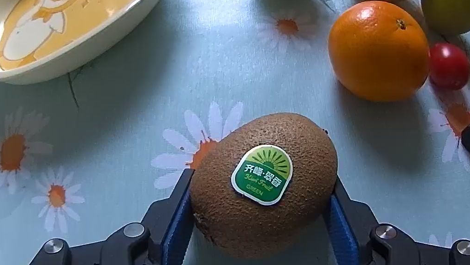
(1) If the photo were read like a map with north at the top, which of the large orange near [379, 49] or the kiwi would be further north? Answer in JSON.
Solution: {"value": "the large orange"}
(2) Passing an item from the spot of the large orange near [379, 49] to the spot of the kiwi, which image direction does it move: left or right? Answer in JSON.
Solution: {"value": "left"}
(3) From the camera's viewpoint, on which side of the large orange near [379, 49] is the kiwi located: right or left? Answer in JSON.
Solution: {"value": "left"}
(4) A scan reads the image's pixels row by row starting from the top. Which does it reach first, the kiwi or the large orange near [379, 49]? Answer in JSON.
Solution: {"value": "the large orange"}
